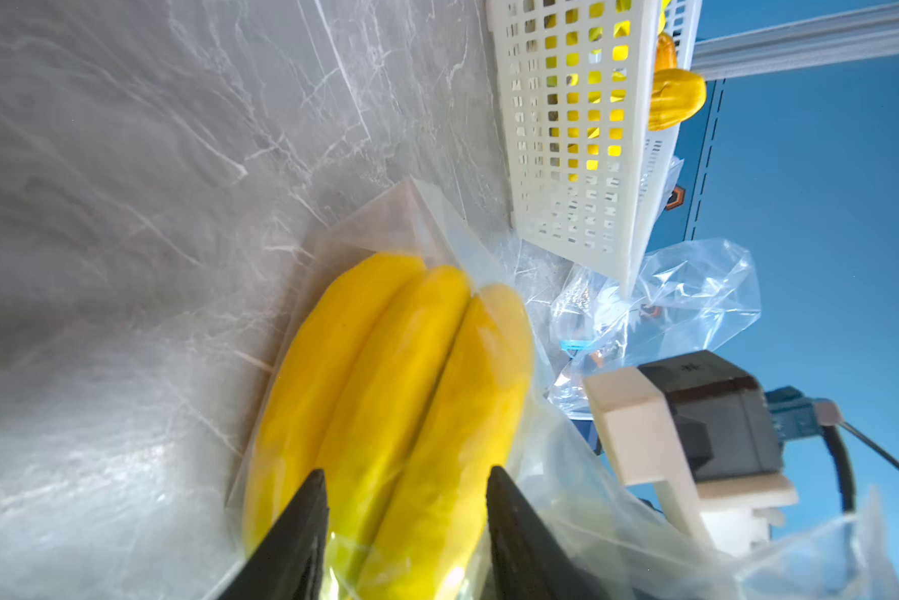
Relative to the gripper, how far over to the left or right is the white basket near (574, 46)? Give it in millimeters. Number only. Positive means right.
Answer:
+99
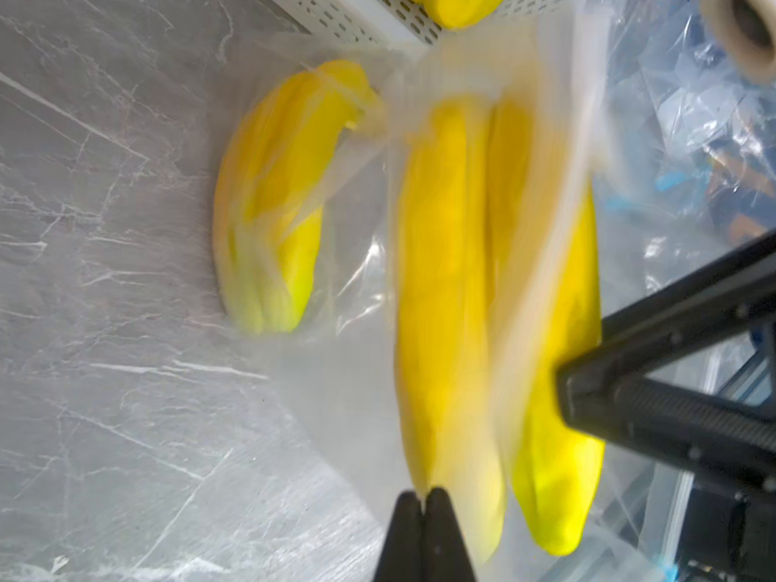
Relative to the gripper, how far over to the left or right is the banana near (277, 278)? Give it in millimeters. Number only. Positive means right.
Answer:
-80
